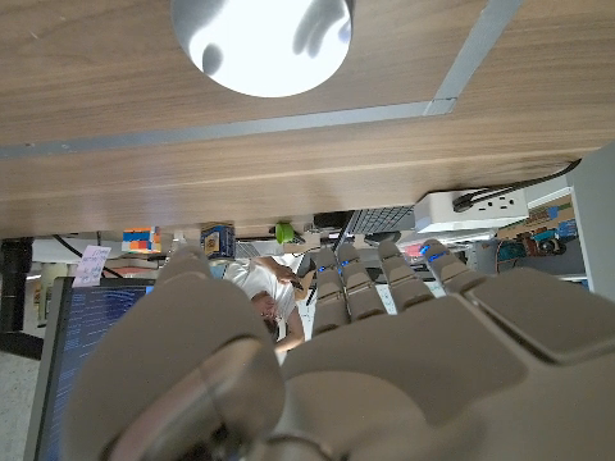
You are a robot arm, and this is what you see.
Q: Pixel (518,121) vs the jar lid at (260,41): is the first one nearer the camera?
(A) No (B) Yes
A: (A)
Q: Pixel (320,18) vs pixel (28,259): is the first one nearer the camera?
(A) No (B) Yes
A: (B)
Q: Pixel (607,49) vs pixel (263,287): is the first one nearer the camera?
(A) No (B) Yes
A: (B)
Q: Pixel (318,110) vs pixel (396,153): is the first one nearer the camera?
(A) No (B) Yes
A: (B)
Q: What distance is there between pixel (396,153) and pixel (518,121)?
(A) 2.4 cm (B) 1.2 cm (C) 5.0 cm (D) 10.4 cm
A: (D)
